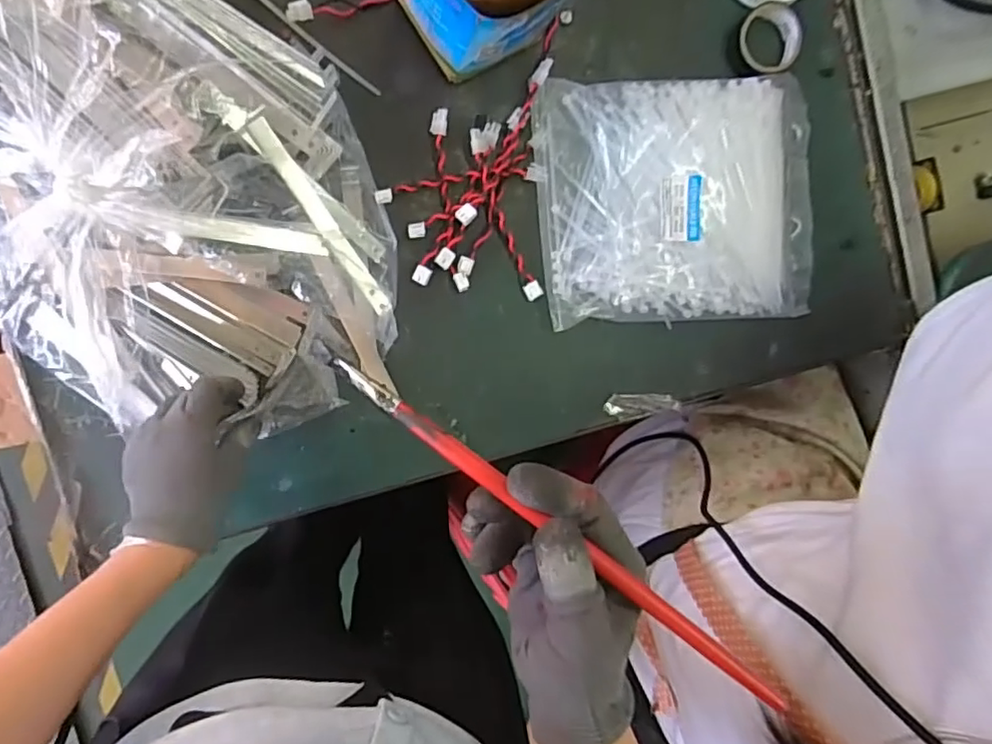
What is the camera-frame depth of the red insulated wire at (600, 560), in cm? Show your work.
Opposite edges: (335, 361), (785, 705)
Real size across the view ~ 26.2 cm
Size in the image = sqrt((785 - 335)**2 + (705 - 361)**2) = 566 px
Focal length ~ 620 px
Depth = focal length * real size / size in the image = 620 * 26.2 / 566 = 28.7 cm
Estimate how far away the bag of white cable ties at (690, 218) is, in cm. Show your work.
Opposite edges: (537, 200), (811, 200)
Real size across the view ~ 23.6 cm
Size in the image = 811 - 537 = 274 px
Depth = focal length * real size / size in the image = 620 * 23.6 / 274 = 53.4 cm
